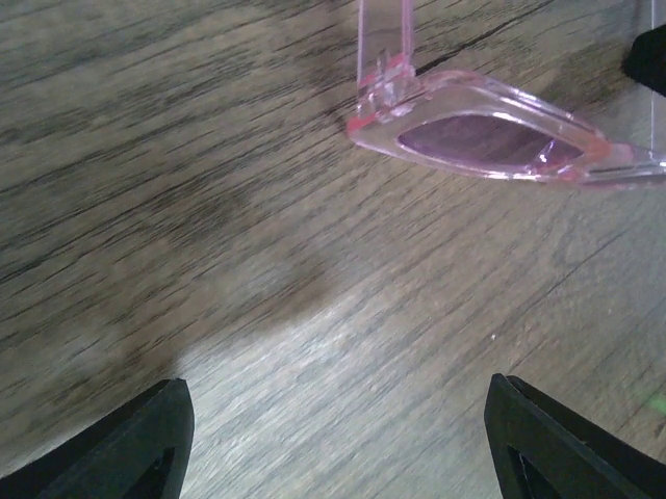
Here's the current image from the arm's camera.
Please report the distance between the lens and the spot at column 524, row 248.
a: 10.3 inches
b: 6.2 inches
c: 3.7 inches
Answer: b
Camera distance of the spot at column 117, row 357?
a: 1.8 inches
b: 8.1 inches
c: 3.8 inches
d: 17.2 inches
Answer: c
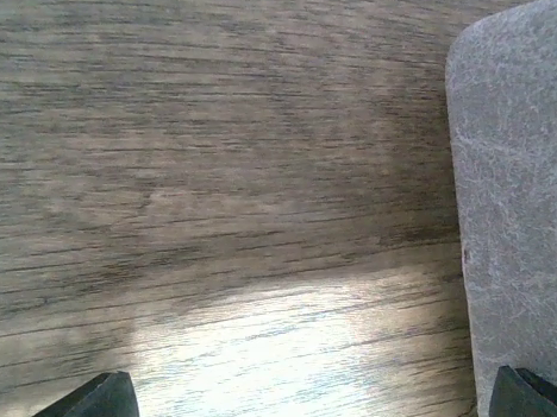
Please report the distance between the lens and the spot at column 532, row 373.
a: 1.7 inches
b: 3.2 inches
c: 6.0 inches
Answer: b
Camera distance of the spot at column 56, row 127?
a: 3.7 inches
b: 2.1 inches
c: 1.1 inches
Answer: a
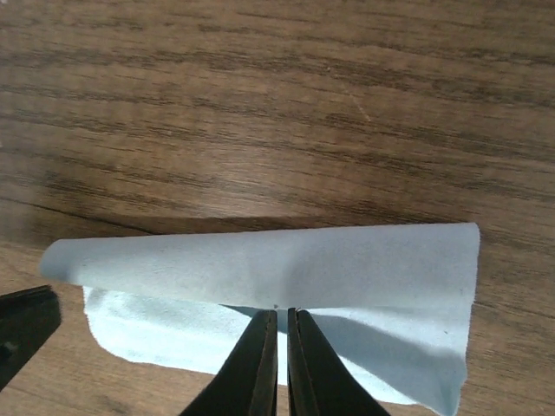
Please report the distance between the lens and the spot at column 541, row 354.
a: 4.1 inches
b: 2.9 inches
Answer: a
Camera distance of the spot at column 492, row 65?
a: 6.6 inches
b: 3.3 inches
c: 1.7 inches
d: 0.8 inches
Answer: b
